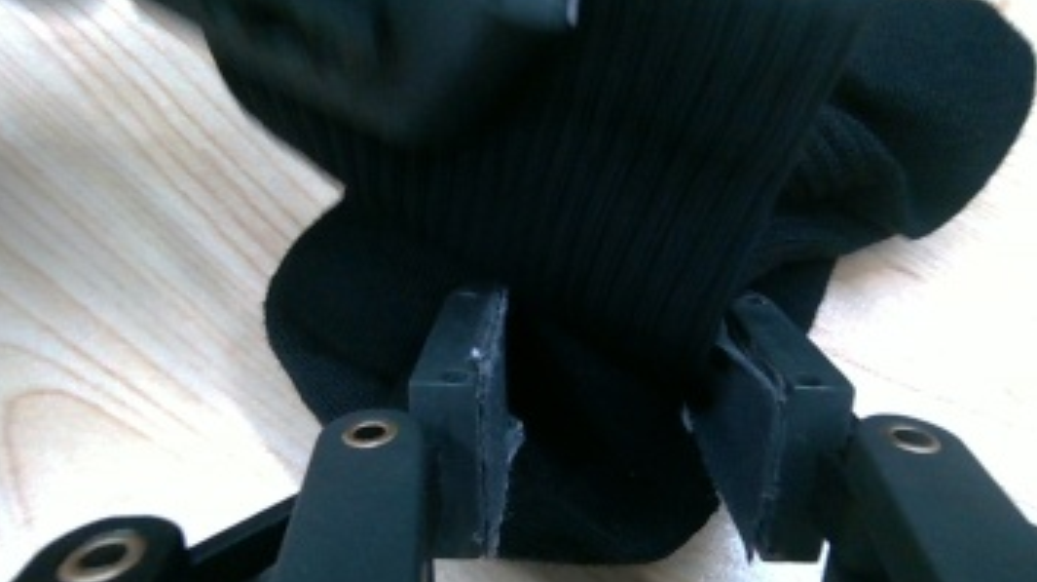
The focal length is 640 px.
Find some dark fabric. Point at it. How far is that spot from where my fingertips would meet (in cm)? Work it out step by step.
Where the fingertips would meet: at (601, 349), depth ≈ 11.2 cm
Dark fabric: at (763, 118), depth ≈ 6.6 cm
Ahead = object depth − fingertip depth = 6.6 − 11.2 = -4.6 cm
Right of the fingertips ≈ 1.3 cm
Down from the fingertips ≈ -2.7 cm
Distance = √(ahead² + right² + down²) = √((-4.6)² + 1.3² + (-2.7)²) = 5.5 cm
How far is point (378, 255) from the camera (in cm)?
9.2
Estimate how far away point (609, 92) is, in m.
0.070
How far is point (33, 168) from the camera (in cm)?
14.2
